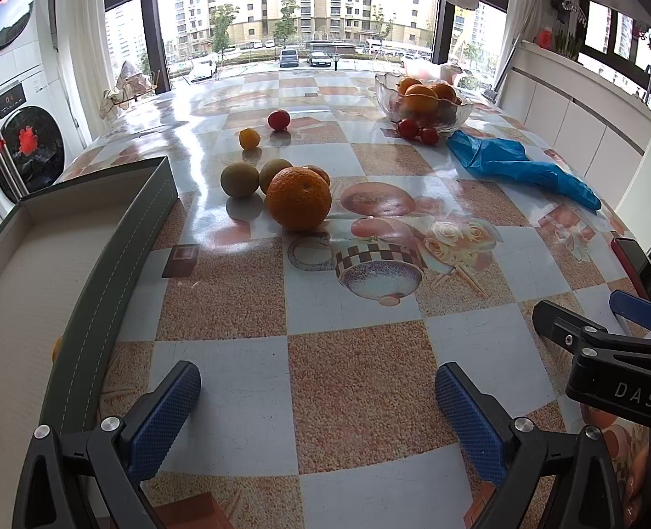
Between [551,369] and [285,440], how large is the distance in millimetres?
140

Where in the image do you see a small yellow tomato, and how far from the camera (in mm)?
(249, 137), 235 mm

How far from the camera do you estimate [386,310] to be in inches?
5.29

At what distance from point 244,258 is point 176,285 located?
41 mm

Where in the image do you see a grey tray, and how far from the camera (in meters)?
[121,263], 0.125 meters

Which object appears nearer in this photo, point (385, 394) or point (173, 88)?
point (385, 394)

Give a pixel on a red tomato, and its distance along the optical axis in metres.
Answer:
[279, 119], 0.262 metres

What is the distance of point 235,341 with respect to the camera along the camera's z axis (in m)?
0.12

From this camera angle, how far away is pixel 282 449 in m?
0.09

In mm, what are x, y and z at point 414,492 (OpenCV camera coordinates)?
(35, 85, 77)

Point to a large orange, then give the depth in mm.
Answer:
(298, 197), 148 mm

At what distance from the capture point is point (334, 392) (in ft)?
0.35

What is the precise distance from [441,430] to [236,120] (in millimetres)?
358

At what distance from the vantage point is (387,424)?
0.10 meters

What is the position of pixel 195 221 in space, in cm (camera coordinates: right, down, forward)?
(-8.7, -3.0, 17.5)

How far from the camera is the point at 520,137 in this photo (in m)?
0.34

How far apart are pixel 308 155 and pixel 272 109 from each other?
0.15 meters

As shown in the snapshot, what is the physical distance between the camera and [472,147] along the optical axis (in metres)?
0.23

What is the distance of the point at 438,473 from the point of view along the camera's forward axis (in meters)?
0.08

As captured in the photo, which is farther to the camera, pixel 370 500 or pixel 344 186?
pixel 344 186

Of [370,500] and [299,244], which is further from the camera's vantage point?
[299,244]
